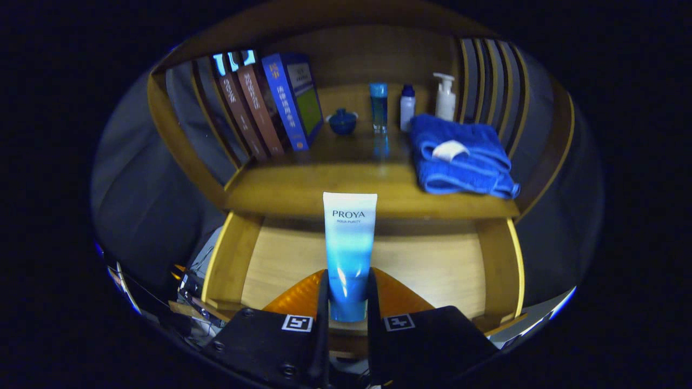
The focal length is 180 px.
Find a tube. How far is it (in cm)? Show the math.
Position in the image: (348, 243)
Edges: (326, 257), (371, 258)
Apparent span = sqrt((371 - 326)^2 + (258 - 257)^2) = 45 px
True span: about 3.5 cm
Distance = focal length * true span / apparent span = 180 * 3.5 / 45 = 14.0 cm
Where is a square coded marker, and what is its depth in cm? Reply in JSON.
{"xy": [297, 323], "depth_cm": 5.7}
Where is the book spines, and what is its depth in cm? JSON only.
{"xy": [281, 102], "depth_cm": 26.2}
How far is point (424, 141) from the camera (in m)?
0.21
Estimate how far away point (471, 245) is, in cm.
27.7
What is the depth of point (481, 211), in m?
0.20
